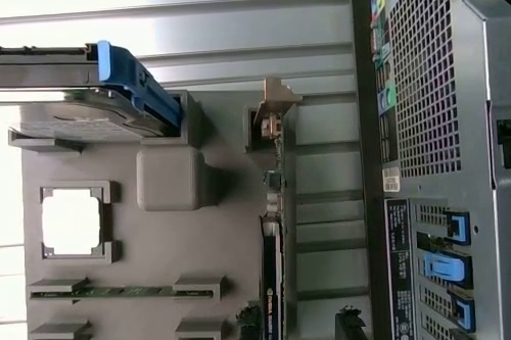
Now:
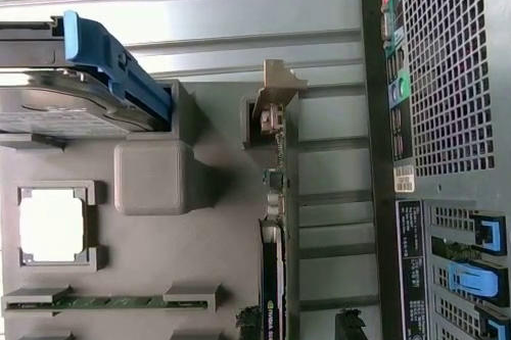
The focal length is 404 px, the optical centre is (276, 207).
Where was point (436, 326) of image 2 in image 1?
[421, 314]
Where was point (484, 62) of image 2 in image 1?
[452, 80]
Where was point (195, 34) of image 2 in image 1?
[200, 47]
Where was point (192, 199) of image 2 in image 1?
[202, 198]
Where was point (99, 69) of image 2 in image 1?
[125, 87]
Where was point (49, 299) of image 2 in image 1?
[69, 289]
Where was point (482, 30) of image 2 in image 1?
[451, 53]
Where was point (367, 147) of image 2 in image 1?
[358, 150]
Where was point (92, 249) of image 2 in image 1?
[107, 243]
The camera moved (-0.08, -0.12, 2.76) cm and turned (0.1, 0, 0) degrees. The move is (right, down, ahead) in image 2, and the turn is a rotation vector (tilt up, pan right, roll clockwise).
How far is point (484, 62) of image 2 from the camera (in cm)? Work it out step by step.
Same point in image 1: (452, 80)
Lens distortion: small
Without the rotation = (452, 80) rotated by (-0.1, 0, 0) degrees = (452, 81)
Disparity in x = 452 - 484 = -32 px
Pixels from centre = 452 - 276 = 176 px
Depth = (focal length · move right - pixels from centre · move ahead) / disparity = (404 · (-0.08) - 176 · 2.76) / (-32) = (-32.32 - 485.76) / (-32) = -518.08 / (-32) = 16.2 cm
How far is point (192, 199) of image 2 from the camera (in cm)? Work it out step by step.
Same point in image 1: (202, 198)
Lens distortion: small
Without the rotation = (202, 198) rotated by (-0.1, 0, 0) degrees = (202, 199)
Disparity in x = 202 - 192 = 10 px
Pixels from centre = 202 - 276 = -74 px
Depth = (focal length · move right - pixels from centre · move ahead) / disparity = (404 · (-0.08) - (-74) · 2.76) / 10 = (-32.32 - (-204.24)) / 10 = 171.92 / 10 = 17.2 cm
